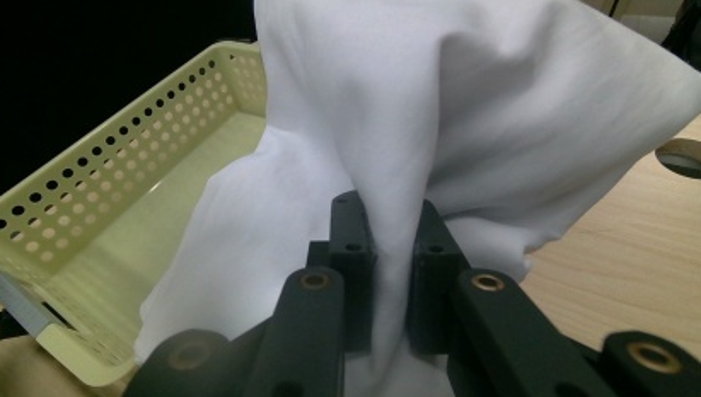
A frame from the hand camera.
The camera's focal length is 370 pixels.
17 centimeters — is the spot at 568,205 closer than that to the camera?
Yes.
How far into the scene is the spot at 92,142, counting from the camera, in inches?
12.8 inches.
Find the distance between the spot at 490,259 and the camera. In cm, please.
11.8 centimeters.
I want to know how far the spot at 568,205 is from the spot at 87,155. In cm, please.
36.8 centimeters.
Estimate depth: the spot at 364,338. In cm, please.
8.3 centimeters.
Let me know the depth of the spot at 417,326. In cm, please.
8.1 centimeters.
